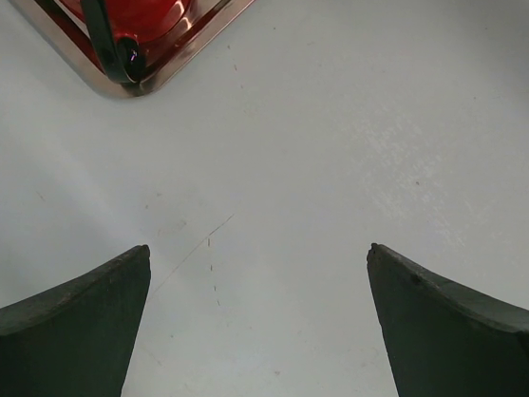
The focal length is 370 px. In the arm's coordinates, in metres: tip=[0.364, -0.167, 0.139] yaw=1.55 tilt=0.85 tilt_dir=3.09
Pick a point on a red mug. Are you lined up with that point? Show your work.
Red mug: pixel (125, 13)
Where the gripper would land if lowered vertically: (256, 229)
Offset right in the image ≈ -0.078 m
Offset up in the image ≈ 0.134 m
Image right, in the arm's axes = (cos(yaw), sin(yaw)) = (cos(1.55), sin(1.55)) = (0.021, 1.000)
Image up, in the arm's axes = (-sin(yaw), cos(yaw)) = (-1.000, 0.021)
Move = offset right × image right + offset up × image up = -0.078 × (0.021, 1.000) + 0.134 × (-1.000, 0.021) = (-0.136, -0.075) m
Goal = tip + move = (0.364, -0.167) + (-0.136, -0.075) = (0.228, -0.242) m
Length of the move = √((-0.136)² + (-0.075)²) = 0.155 m
Lined up (within 0.02 m)? 0.155 ≥ 0.02, so no
